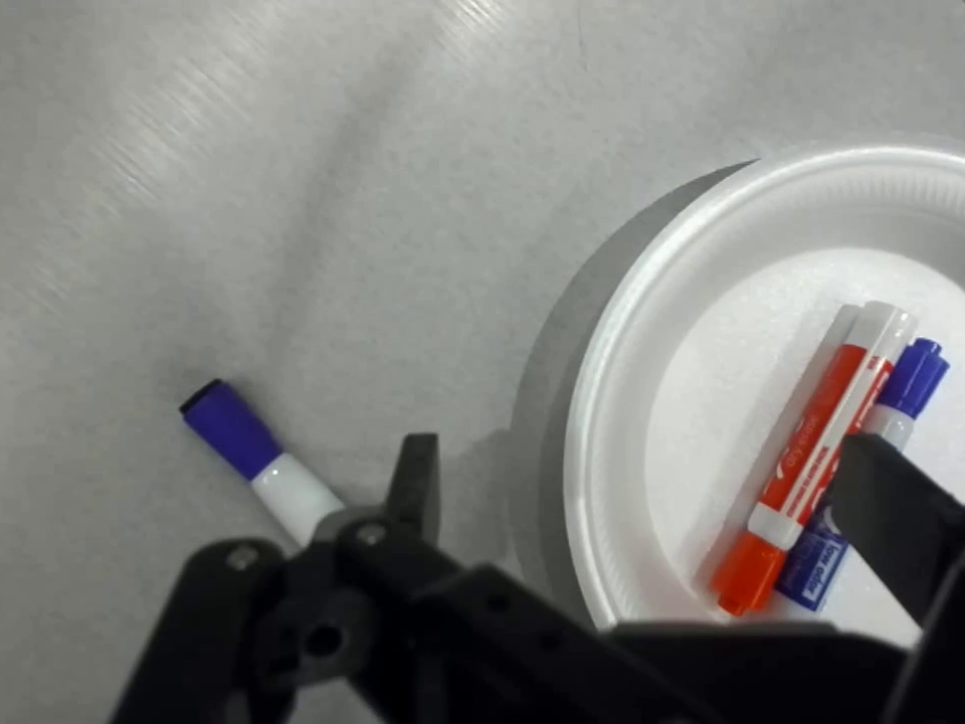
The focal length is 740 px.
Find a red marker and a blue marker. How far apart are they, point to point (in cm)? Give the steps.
Red marker: at (815, 447), depth: about 25.4 cm
Blue marker: at (896, 412), depth: about 25.8 cm
Gap in the image plane: about 3.2 cm
Depth gap = 25.8 - 25.4 = 0.4 cm
Straight-line distance = sqrt(gap in the image plane^2 + depth gap^2) = sqrt(3.2^2 + 0.4^2) = 3.2 cm
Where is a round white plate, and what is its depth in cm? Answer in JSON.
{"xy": [594, 402], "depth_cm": 23.7}
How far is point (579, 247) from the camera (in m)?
0.259
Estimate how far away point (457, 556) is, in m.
0.261
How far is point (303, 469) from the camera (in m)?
0.241
